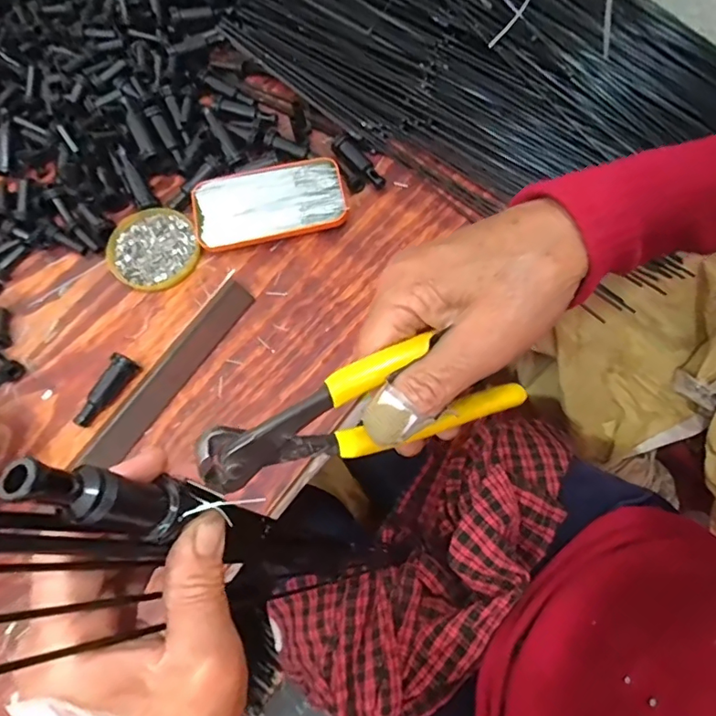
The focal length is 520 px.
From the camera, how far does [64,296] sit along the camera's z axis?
0.515m

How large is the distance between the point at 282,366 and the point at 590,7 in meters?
0.495

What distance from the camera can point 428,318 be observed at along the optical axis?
0.711 ft

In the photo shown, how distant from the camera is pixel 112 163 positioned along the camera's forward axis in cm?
54.5

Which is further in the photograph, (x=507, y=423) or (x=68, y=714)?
(x=507, y=423)

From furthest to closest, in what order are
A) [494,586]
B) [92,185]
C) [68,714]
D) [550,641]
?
1. [92,185]
2. [494,586]
3. [550,641]
4. [68,714]

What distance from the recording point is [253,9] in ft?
1.914

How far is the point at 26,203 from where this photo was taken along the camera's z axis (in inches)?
20.94

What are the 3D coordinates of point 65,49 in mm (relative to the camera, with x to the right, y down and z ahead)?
(-300, -321, 554)

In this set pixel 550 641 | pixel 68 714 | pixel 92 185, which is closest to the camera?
pixel 68 714

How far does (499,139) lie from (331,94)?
0.615 feet

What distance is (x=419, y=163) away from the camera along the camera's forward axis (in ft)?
1.720

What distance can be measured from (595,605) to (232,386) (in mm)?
346

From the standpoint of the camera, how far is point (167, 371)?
47.7cm

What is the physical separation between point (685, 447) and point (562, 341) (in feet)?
0.847

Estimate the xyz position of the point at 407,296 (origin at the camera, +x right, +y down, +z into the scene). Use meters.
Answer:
(0.022, -0.026, 0.215)

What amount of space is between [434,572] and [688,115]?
0.538m

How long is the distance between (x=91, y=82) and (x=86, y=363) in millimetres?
291

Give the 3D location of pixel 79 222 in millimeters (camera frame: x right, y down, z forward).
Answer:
(-269, -135, 531)

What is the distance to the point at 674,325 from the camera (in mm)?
671

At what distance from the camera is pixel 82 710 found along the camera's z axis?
190 mm

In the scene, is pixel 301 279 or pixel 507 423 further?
pixel 507 423

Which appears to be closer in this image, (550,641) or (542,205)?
(542,205)
